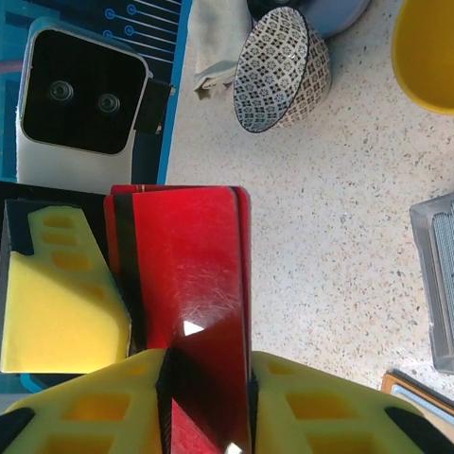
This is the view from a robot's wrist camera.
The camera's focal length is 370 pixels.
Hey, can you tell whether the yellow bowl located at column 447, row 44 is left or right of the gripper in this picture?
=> right
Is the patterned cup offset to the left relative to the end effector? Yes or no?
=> no
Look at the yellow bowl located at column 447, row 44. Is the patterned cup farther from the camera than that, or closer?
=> farther
